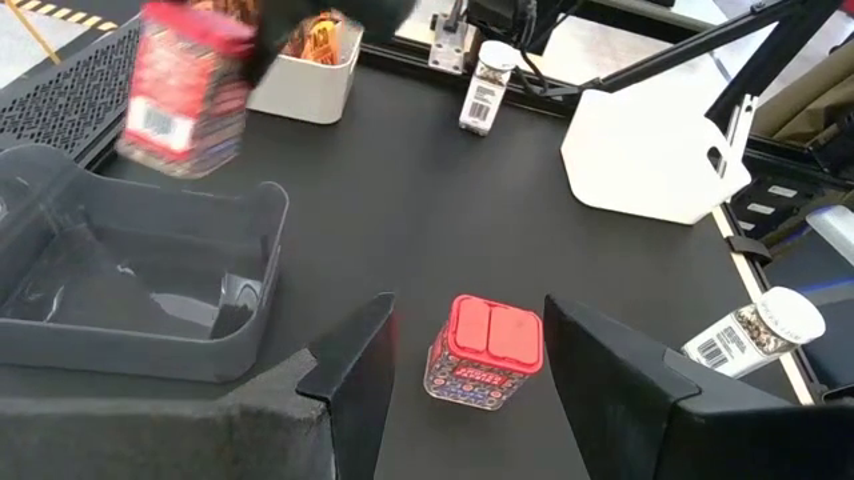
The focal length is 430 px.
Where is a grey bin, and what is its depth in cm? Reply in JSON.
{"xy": [140, 262], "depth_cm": 35.6}
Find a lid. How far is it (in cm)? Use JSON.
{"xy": [497, 331], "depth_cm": 29.3}
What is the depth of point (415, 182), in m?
0.493
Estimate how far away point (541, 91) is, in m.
0.641
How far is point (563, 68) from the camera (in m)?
0.741
